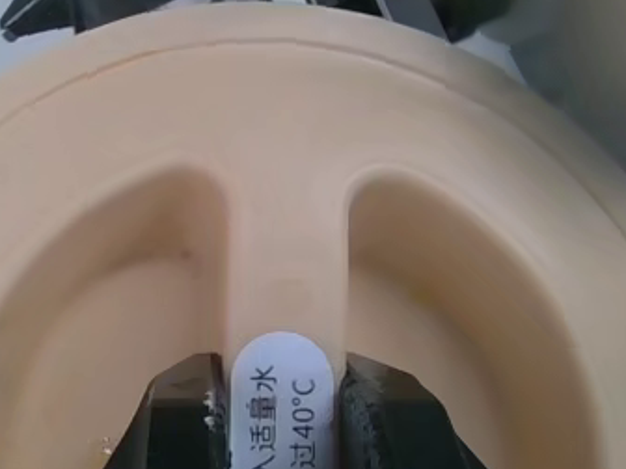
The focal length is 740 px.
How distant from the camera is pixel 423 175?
11.4 centimetres

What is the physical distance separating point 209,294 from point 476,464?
4.8 cm

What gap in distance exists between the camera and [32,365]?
0.106 m

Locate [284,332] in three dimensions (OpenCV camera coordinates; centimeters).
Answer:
(-0.4, 1.2, 9.3)

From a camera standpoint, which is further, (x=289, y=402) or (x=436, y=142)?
(x=436, y=142)

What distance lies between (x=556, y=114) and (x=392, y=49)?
0.089ft

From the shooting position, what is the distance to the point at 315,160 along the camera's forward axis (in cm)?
11.0

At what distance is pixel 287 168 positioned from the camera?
108mm

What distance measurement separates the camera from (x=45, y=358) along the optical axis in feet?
0.354

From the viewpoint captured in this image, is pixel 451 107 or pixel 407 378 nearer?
pixel 407 378

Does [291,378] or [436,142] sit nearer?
[291,378]

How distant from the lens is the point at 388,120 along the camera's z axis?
117mm

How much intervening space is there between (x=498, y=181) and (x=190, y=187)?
4.6 cm

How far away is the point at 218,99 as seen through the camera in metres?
0.112

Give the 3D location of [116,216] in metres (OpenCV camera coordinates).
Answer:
(-0.029, -0.003, 0.108)

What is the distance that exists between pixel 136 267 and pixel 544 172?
0.065 metres

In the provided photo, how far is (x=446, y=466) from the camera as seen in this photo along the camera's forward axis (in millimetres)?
72

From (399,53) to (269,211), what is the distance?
0.037 meters

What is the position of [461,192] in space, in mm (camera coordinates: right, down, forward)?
(21, -6, 115)

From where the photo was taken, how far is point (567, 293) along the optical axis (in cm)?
11.2
